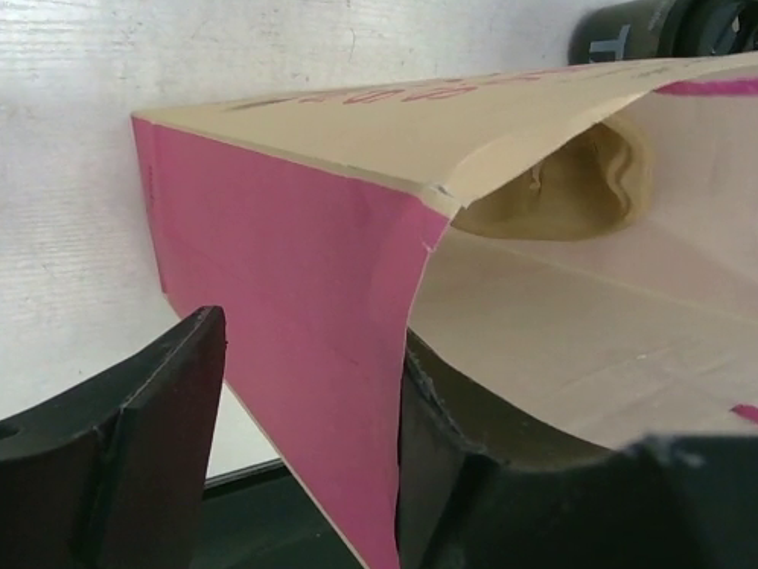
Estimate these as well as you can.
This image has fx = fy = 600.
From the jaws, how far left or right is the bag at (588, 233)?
0.130 m to the right.

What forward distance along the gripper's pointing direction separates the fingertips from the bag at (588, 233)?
~0.106 m.

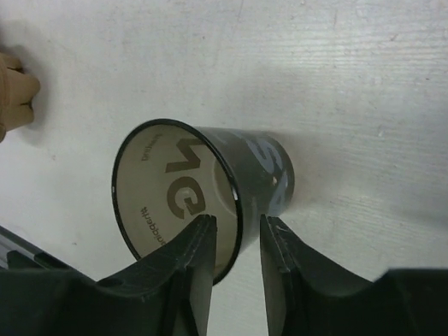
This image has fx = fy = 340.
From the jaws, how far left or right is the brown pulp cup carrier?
0.238 m to the left.

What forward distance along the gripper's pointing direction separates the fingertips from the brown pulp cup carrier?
~0.194 m.

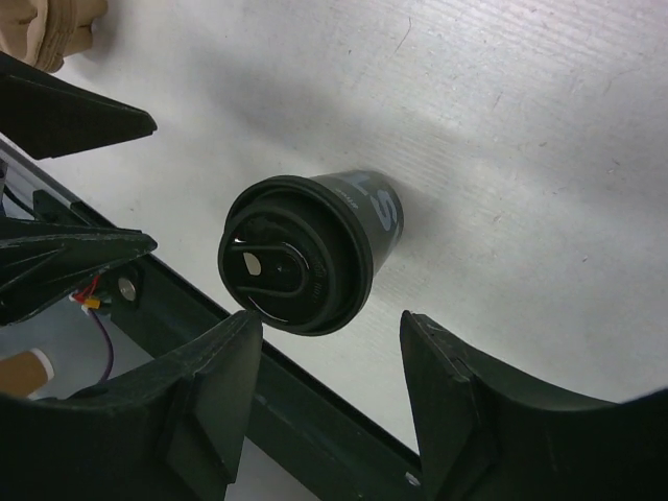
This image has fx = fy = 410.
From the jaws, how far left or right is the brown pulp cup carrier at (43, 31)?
0.220 m to the left.

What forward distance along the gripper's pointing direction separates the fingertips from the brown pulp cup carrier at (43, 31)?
~0.249 m.

